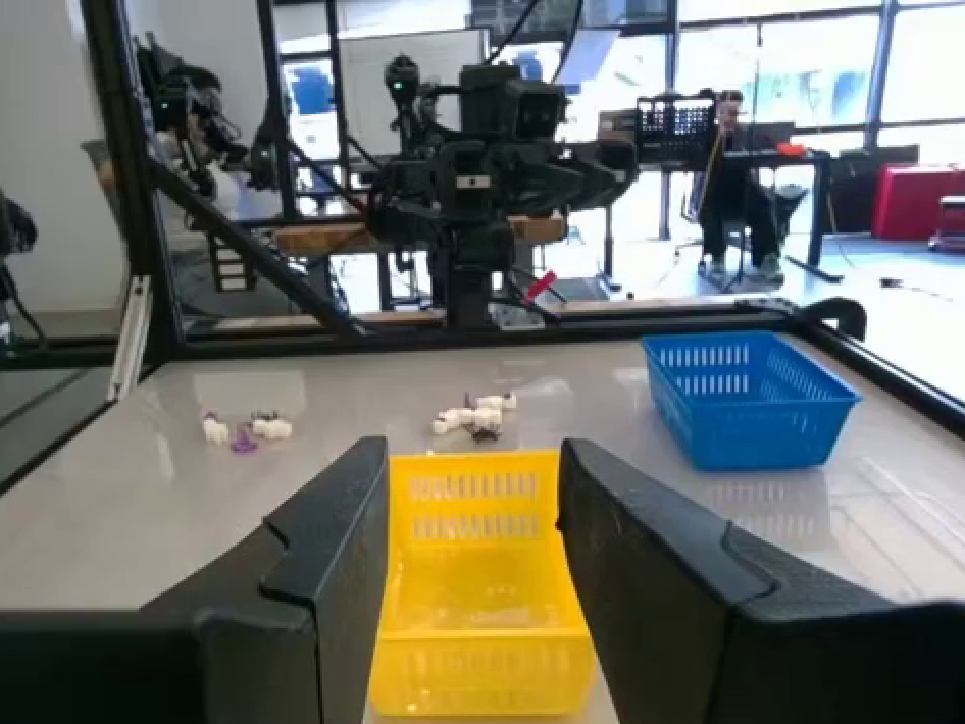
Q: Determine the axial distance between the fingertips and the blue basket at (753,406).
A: ~12.0 in
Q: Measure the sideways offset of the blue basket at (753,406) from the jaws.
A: right: 8.0 in
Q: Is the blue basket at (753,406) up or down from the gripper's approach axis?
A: down
